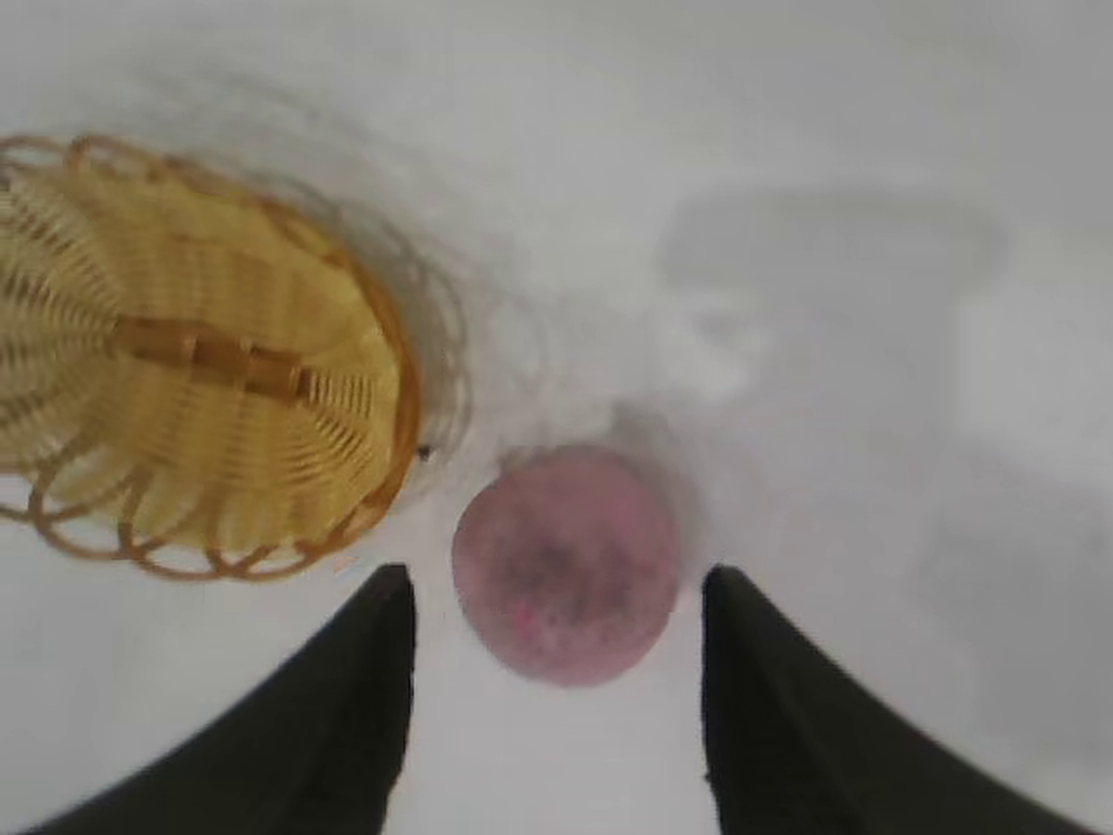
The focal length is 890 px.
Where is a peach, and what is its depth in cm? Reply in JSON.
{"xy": [566, 562], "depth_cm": 21.2}
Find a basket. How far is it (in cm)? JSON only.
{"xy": [190, 366], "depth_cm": 27.7}
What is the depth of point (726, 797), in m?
0.11
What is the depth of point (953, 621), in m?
0.23
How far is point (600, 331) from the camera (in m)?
0.25
